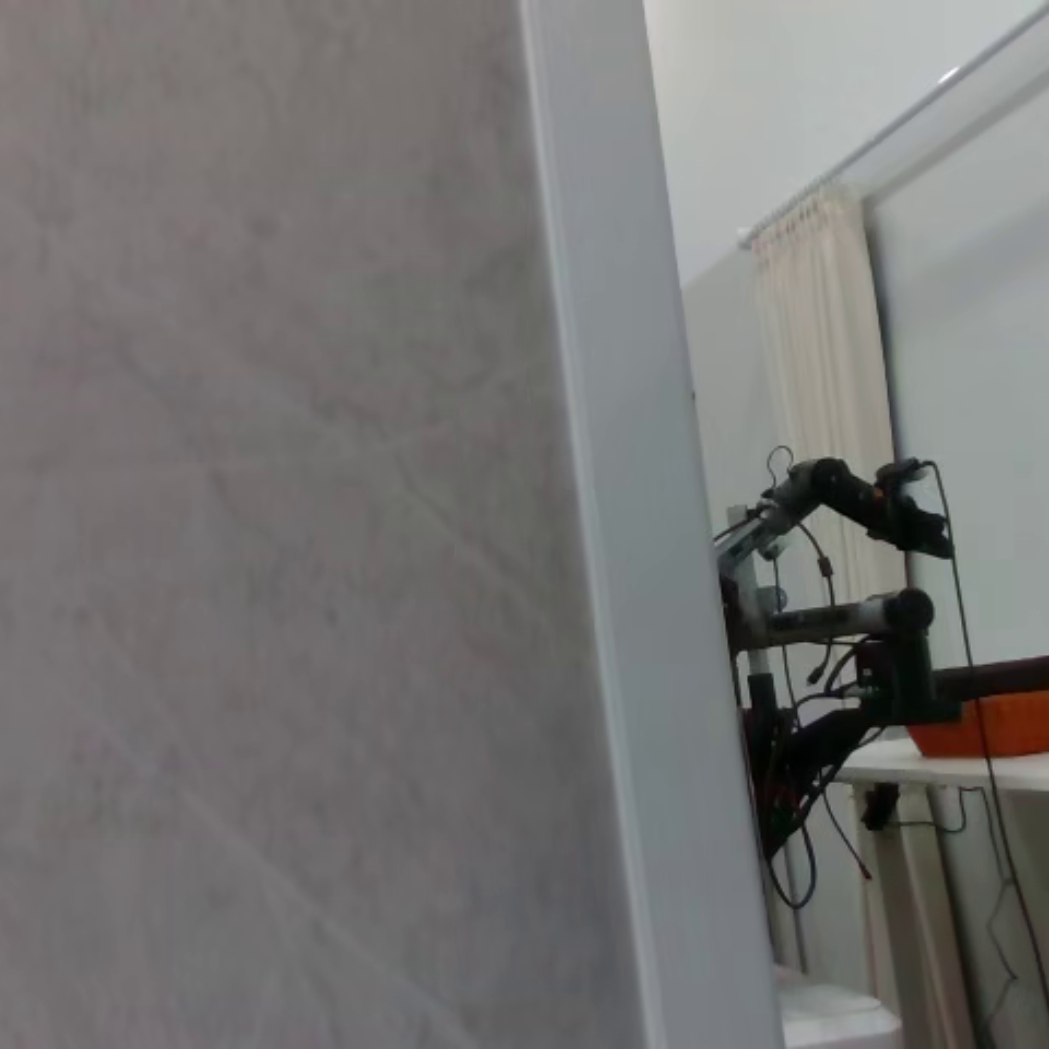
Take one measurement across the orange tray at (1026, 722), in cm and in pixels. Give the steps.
Actual size ≈ 9.6 cm
Opposite edges: (996, 695), (1002, 754)
Apparent size = √((1002 - 996)² + (754 - 695)²) = 59 px
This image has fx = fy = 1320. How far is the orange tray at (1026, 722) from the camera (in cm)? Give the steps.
Depth = focal length · actual size / apparent size = 1320 · 9.6 / 59 = 214.8 cm
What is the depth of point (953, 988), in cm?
287.6
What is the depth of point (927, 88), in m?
2.829
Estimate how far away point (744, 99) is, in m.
3.475
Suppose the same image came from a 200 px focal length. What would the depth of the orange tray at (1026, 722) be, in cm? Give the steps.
Depth = focal length · actual size / apparent size = 200 · 9.6 / 59 = 32.5 cm
